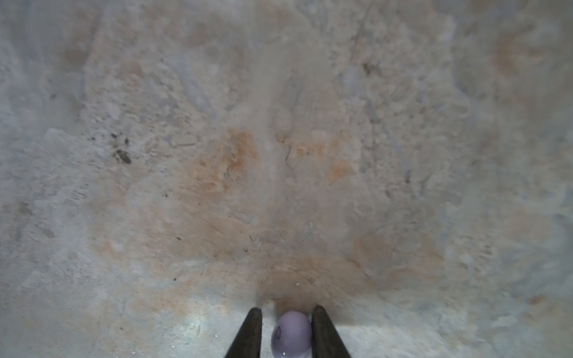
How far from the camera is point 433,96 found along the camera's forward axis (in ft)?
0.212

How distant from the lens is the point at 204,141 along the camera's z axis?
7.7 centimetres

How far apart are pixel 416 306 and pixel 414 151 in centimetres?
5.8

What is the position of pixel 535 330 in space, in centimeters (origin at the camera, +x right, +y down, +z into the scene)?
(9.4, 5.3, 8.1)

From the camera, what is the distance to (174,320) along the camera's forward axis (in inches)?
4.10

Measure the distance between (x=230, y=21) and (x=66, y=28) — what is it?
54mm

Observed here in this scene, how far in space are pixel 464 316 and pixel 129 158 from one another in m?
0.140

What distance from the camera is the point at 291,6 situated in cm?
6.3

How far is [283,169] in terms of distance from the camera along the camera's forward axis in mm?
76

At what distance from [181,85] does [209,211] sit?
0.137 feet

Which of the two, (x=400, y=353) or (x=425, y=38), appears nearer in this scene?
(x=425, y=38)

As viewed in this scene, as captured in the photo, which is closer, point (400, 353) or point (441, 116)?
point (441, 116)

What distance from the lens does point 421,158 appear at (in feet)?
0.228

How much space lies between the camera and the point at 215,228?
0.086 metres

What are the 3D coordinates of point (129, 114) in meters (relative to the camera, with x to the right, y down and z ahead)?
(-0.055, -0.021, 0.077)

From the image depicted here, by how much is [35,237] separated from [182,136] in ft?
0.307

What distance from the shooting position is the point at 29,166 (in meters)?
0.089

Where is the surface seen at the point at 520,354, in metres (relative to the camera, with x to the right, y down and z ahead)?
(0.094, 0.065, 0.085)

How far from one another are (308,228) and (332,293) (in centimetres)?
3.0

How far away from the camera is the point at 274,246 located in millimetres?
85

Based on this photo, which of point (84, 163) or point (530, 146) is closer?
point (530, 146)
